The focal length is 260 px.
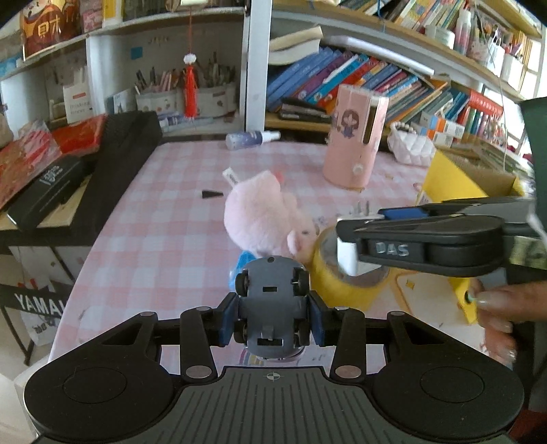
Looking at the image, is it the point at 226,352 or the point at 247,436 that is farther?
the point at 226,352

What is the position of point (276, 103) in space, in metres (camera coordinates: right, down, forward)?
(0.002, -0.314, 0.546)

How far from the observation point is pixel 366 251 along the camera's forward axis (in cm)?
14.6

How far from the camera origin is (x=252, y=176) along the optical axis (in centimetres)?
41.3

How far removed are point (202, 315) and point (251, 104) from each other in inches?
19.33

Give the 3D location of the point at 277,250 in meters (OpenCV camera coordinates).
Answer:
(0.002, 0.013, 0.240)

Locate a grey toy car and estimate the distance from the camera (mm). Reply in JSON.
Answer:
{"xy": [272, 304], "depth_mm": 126}

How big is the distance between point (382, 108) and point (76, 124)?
2.093ft

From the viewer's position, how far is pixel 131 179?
379 millimetres

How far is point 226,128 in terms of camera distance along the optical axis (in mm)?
586

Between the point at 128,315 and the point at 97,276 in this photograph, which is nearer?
the point at 128,315

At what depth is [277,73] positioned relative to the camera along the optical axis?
518 millimetres

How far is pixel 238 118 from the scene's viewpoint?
634 mm

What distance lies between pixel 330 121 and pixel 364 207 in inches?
11.63

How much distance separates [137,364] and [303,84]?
628 millimetres

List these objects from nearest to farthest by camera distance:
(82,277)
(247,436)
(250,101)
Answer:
1. (247,436)
2. (82,277)
3. (250,101)

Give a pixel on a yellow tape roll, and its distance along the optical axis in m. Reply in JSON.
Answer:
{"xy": [345, 283], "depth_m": 0.210}

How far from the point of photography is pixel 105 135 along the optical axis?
40.3 centimetres

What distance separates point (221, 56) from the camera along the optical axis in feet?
1.951
